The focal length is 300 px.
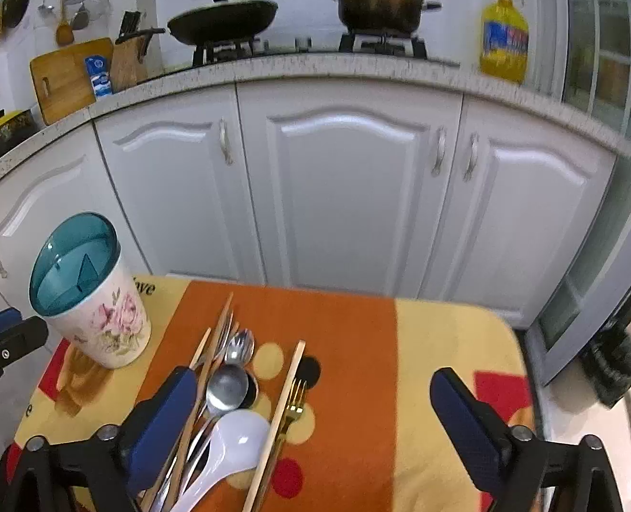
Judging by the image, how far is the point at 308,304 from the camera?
334 millimetres

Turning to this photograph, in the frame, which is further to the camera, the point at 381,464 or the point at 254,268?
the point at 254,268

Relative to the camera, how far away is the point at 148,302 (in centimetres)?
34.0

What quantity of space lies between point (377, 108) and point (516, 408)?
528 millimetres

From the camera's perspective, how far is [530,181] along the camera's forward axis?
1.690 ft

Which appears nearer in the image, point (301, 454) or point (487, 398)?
point (301, 454)

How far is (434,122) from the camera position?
498 mm

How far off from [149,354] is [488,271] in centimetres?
77.5

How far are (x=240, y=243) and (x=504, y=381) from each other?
700mm

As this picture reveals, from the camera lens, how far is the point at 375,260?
2.452 feet

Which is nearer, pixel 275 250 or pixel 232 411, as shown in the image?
pixel 232 411

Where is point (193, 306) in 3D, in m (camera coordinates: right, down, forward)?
(-0.149, 0.059, 0.335)

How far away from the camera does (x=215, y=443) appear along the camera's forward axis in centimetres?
20.0

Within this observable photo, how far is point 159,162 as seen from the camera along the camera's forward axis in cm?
65.3

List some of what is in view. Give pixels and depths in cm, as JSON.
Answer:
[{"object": "patterned cloth", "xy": [354, 332], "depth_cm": 30.2}, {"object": "single chopstick", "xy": [270, 442], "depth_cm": 20.5}, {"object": "gold fork", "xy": [294, 404], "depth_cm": 23.9}, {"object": "white ladle", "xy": [219, 456], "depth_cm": 19.2}, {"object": "floral holder", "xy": [105, 327], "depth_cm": 22.4}, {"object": "steel ladle", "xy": [227, 385], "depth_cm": 24.1}]

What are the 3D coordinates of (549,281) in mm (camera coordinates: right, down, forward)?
(687, 51, 664)

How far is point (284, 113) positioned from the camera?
0.543 metres

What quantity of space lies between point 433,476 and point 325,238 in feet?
1.972
